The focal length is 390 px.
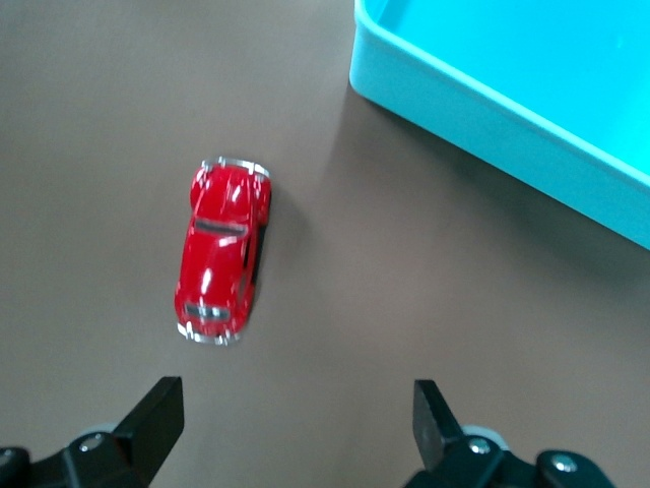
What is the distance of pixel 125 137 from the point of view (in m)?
0.24

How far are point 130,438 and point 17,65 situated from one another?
244mm

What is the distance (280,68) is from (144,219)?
13.0cm

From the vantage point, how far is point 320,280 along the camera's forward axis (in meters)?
0.26

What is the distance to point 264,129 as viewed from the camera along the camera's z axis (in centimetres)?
25.3

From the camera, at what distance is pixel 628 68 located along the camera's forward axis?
0.27 meters

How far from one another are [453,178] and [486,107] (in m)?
0.10

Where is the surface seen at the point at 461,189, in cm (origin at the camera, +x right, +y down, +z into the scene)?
(9.1, -3.8, 26.6)

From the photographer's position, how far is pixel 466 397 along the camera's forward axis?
27.9cm

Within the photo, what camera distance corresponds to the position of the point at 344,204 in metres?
0.26

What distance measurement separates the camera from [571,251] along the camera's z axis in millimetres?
277

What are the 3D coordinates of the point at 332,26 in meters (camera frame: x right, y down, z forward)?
(0.003, -0.140, 0.251)

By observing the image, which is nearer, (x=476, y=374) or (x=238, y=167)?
(x=238, y=167)

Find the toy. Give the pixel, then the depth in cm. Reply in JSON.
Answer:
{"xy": [223, 264], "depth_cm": 22.5}

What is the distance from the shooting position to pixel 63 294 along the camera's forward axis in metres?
0.25

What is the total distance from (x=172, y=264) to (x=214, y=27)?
6.00 inches

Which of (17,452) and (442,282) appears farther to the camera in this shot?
(442,282)
